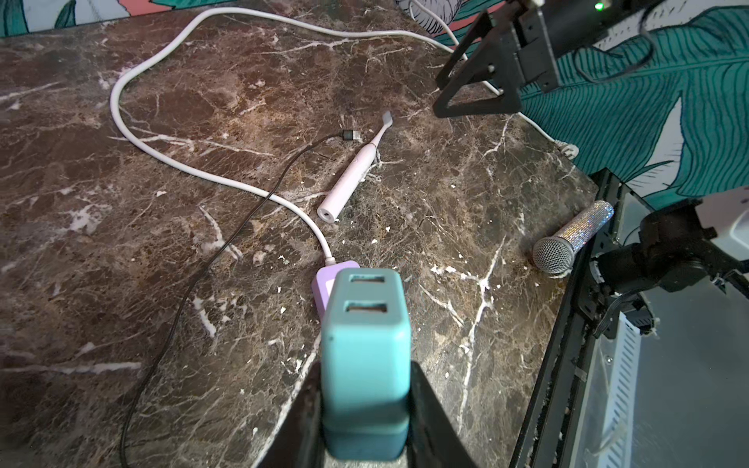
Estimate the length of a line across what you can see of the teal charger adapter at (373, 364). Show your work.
Real span ≈ 2.5 cm
Edges: (321, 363), (410, 365)
Span in pixels = √((410 - 321)² + (365 - 363)²) = 89 px
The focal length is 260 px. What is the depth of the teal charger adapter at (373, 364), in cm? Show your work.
Distance from the camera = focal length · real span / span in pixels = 260 · 2.5 / 89 = 7.3 cm
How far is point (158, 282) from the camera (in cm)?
24.6
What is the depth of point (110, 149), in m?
0.28
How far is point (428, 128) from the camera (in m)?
0.47
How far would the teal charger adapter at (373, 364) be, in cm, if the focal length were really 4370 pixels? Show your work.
Distance from the camera = focal length · real span / span in pixels = 4370 · 2.5 / 89 = 122.8 cm
